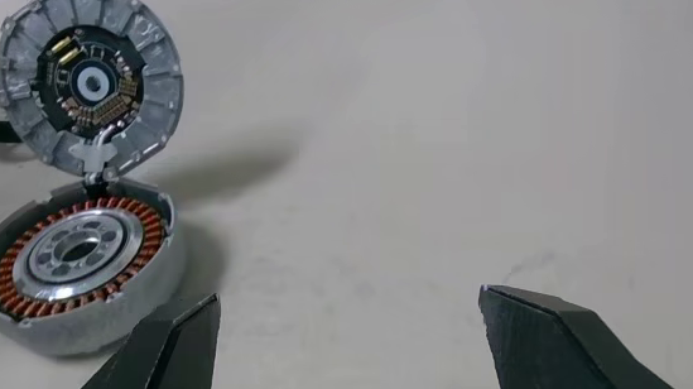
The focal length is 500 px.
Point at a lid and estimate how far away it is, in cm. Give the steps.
Location: (90, 81)
Edge pixels: (31, 2), (150, 157)
Span in the image = √((150 − 31)² + (157 − 2)²) = 195 px
True span ≈ 8.8 cm
Distance from the camera = focal length × true span ÷ span in the image = 500 × 8.8 ÷ 195 = 22.6 cm
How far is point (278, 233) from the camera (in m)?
0.245
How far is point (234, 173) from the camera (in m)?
0.284
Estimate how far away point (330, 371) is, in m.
0.187
